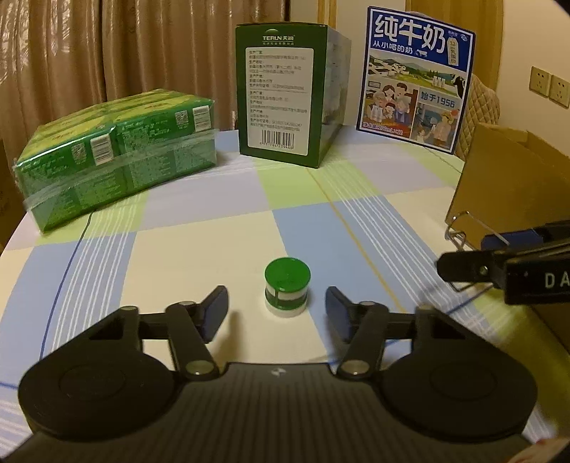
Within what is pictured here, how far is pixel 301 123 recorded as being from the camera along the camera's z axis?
33.4cm

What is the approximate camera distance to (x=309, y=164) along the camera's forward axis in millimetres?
365

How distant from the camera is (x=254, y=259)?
0.226m

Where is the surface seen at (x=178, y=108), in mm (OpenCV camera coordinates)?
(-122, -145, 286)

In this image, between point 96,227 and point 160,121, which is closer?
point 96,227

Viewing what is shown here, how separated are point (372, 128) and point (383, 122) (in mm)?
29

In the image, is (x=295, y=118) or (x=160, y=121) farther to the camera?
(x=295, y=118)

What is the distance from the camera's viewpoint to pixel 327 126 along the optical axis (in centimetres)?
37.4

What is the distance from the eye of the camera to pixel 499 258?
97mm

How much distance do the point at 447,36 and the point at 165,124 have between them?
0.520m

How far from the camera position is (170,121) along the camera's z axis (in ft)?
0.921

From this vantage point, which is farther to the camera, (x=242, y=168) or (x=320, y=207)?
(x=242, y=168)

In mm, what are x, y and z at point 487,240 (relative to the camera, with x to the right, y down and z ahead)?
(170, 11, 166)

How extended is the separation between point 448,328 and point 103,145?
12.84 inches

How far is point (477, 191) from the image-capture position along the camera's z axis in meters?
0.221

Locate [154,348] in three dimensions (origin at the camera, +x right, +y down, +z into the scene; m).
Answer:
(-0.082, 0.081, 0.150)

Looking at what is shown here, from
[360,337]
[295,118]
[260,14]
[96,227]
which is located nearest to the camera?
[360,337]

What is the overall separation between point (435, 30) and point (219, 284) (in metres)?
0.559

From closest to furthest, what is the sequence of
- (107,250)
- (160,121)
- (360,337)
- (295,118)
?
(360,337)
(107,250)
(160,121)
(295,118)

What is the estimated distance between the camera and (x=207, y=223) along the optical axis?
262 mm

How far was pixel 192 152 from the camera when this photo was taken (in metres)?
0.322

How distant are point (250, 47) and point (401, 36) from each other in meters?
0.314

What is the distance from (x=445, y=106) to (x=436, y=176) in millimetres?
181
